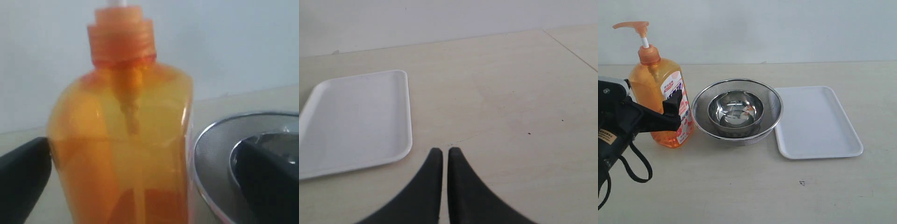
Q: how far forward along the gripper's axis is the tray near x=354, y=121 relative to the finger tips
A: Estimated 26.1 centimeters.
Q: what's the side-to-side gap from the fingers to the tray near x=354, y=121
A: From here, 15.6 centimeters left.
